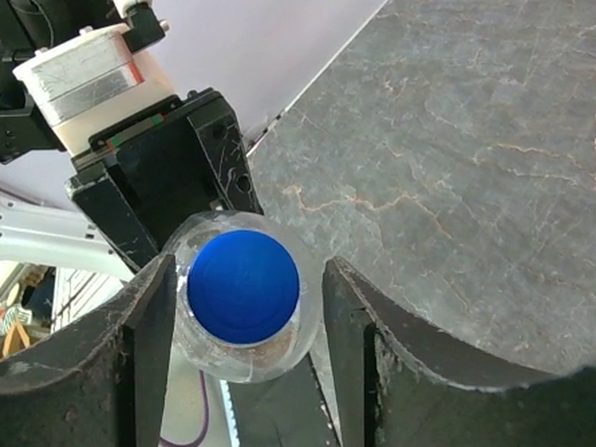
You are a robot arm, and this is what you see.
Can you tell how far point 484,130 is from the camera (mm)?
493
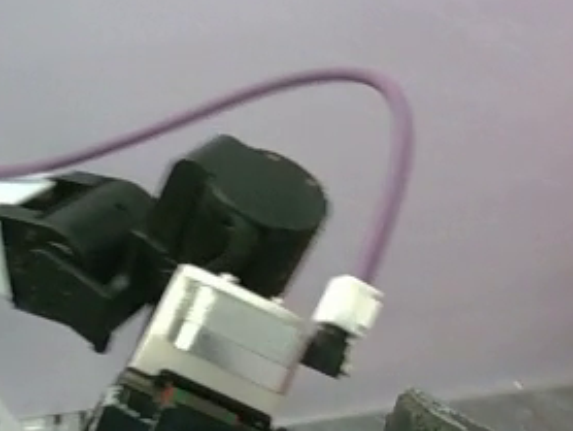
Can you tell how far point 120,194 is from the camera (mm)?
418
